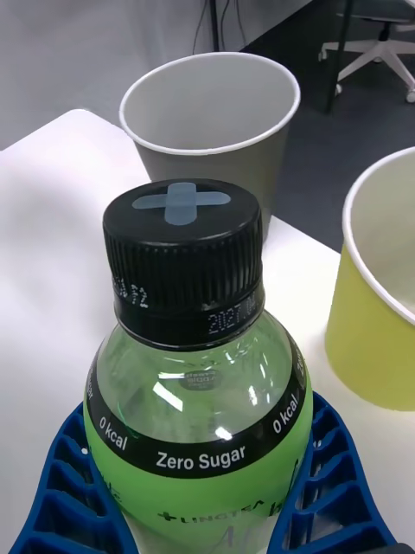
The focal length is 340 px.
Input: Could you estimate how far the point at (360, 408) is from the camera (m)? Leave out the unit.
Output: 0.400
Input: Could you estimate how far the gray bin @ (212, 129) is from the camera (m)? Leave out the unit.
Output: 0.523
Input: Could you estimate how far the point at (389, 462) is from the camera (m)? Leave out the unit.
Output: 0.367
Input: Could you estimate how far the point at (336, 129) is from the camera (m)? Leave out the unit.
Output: 1.834
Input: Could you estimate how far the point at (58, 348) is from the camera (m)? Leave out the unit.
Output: 0.489
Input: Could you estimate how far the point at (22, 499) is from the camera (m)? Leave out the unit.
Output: 0.384
